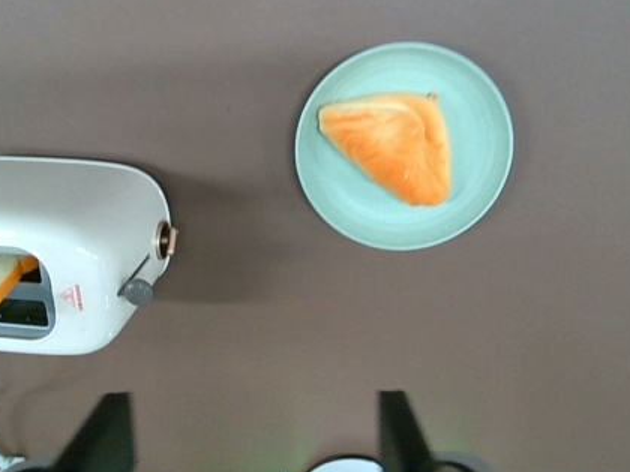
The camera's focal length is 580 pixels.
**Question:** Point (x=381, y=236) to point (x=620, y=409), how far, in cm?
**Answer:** approx. 35.0 cm

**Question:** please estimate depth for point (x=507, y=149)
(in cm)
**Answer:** approx. 54.1 cm

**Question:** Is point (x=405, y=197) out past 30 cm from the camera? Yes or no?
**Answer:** yes

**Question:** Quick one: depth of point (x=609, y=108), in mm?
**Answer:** approx. 532 mm

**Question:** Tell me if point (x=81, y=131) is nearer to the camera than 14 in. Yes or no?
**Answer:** no

